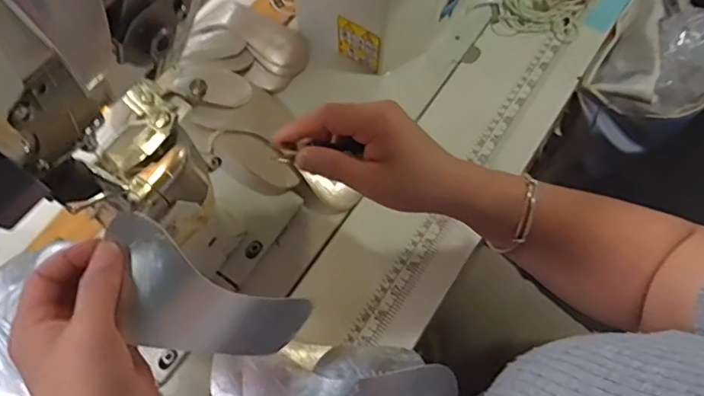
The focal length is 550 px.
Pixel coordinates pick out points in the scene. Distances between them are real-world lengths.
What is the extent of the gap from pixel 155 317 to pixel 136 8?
0.192 metres

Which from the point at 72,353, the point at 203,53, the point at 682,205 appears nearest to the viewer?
the point at 72,353

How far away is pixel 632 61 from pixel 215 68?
16.03 inches

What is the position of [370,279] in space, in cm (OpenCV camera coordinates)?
(1.6, 7.1, 48.1)

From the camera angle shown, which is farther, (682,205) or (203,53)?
(682,205)

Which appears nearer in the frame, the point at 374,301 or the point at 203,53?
the point at 374,301

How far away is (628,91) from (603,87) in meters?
0.022

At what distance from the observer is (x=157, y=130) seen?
12.87 inches

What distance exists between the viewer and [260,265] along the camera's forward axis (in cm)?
48.8

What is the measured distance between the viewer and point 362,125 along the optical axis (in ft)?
1.192

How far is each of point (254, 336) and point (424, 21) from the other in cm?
35.2

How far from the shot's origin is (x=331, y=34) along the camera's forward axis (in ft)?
1.836

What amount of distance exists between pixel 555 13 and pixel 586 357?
390 millimetres

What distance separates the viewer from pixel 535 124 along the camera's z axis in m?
0.638

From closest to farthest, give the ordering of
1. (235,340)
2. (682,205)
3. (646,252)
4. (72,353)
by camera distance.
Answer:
(72,353) < (235,340) < (646,252) < (682,205)

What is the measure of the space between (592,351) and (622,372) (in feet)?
0.076

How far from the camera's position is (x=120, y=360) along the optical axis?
0.991ft

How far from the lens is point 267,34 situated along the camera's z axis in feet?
1.865

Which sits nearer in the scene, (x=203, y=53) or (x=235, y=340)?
(x=235, y=340)

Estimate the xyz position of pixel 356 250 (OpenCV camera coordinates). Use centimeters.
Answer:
(0.4, 4.7, 49.4)

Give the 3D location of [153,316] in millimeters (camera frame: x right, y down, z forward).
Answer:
(-118, 70, 327)

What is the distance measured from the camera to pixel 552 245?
1.309ft

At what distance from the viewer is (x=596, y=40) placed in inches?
22.48
